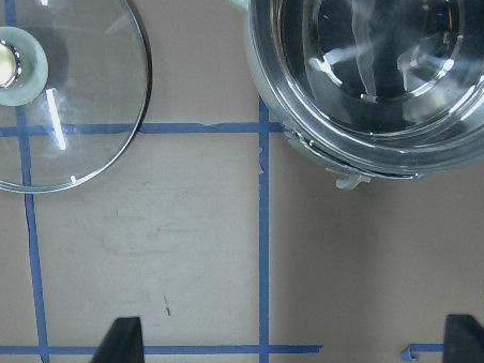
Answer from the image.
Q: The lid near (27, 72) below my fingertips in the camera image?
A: No.
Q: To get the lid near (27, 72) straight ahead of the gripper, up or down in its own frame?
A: In the gripper's frame, the vertical direction toward the lid near (27, 72) is up.
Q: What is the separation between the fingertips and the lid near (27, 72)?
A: The fingertips are 0.384 meters from the lid near (27, 72).
